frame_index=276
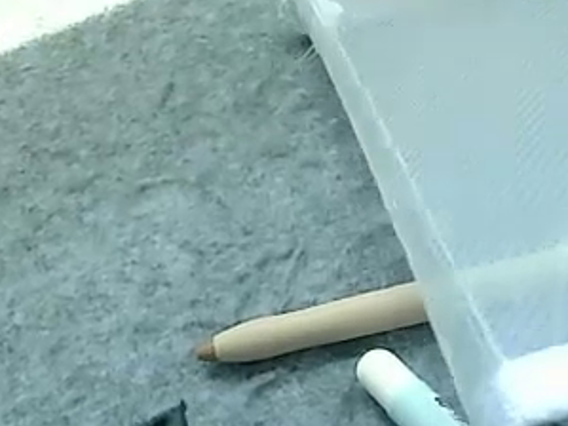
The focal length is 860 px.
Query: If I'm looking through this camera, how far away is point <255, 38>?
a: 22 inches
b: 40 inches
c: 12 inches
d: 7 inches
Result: c
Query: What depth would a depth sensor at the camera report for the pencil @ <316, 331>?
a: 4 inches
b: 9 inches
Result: b
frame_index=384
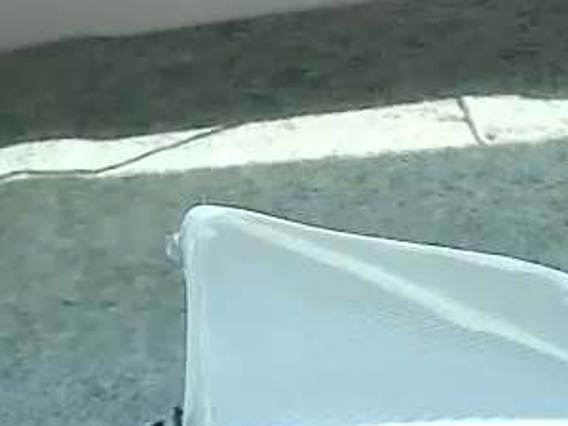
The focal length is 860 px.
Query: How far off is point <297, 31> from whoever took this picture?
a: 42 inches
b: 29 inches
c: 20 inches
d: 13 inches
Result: c
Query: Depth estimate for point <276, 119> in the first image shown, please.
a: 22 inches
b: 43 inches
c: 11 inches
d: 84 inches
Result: c
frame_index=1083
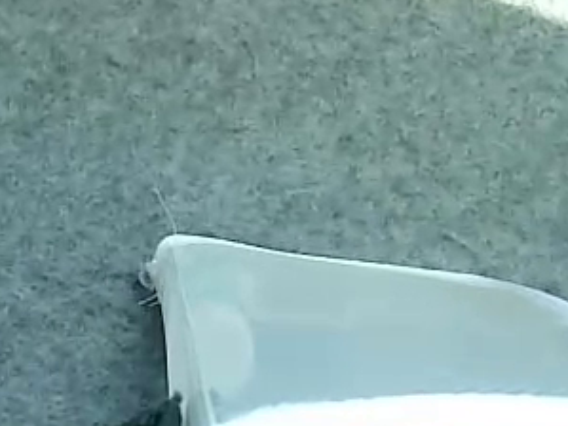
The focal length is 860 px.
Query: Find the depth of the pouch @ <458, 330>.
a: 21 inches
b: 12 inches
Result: b
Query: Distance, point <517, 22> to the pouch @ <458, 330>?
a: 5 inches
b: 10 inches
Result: a
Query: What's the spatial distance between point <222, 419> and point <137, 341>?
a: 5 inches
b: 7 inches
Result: b
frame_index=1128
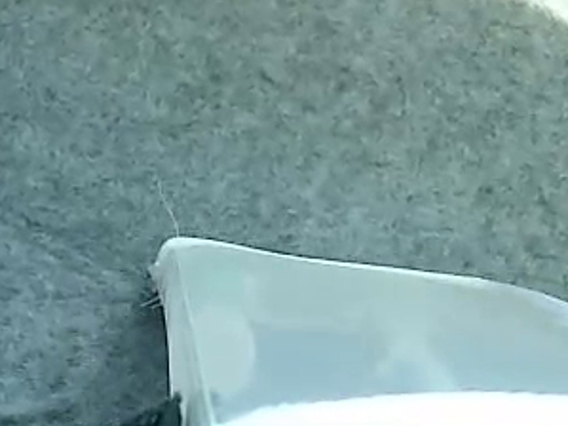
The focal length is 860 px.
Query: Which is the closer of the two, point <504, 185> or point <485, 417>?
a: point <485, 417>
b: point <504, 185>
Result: a
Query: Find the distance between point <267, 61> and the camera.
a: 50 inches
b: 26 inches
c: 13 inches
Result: c
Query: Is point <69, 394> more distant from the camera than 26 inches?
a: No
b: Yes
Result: a
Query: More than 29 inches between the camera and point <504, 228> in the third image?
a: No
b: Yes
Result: a
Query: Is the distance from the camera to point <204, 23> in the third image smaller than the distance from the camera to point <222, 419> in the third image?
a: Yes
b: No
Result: b
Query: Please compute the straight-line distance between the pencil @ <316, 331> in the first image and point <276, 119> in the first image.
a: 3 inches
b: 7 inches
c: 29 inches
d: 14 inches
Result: a
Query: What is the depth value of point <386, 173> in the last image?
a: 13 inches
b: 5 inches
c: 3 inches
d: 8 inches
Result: a
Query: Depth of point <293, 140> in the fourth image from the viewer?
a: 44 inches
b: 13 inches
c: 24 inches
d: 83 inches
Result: b
